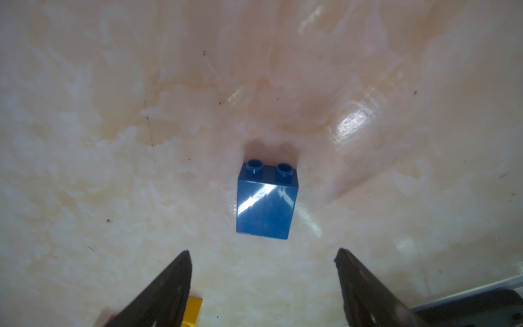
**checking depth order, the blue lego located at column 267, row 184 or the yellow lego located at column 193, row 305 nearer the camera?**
the blue lego

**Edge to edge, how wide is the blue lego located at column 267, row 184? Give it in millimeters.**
approx. 31 millimeters

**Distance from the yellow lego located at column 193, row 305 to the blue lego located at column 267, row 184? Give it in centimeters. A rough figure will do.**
approx. 16 centimeters

